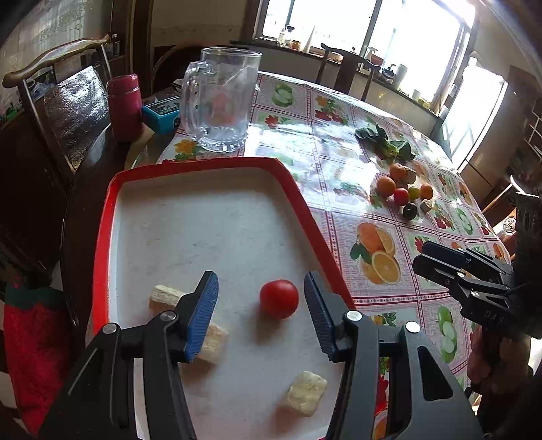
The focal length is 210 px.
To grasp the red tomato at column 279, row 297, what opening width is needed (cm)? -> 3.1 cm
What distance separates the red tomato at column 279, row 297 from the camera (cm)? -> 15.2 cm
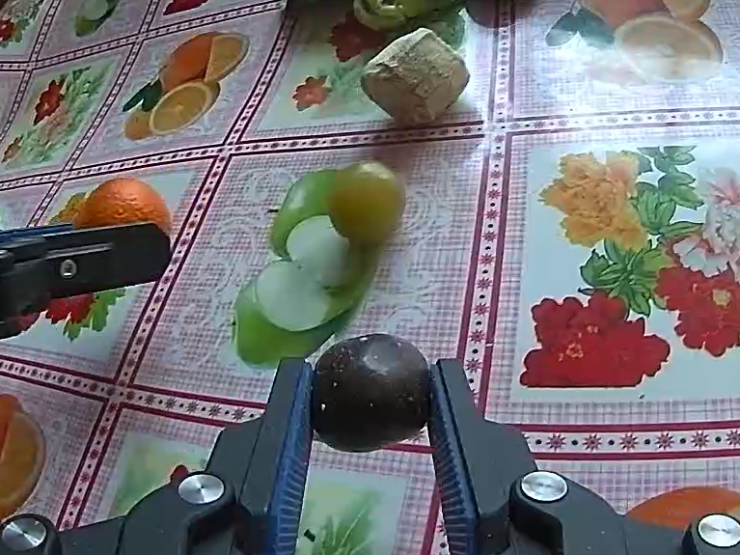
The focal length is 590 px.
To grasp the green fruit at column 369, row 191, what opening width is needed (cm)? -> 2.5 cm
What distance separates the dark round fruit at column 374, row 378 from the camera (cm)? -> 11.5 cm
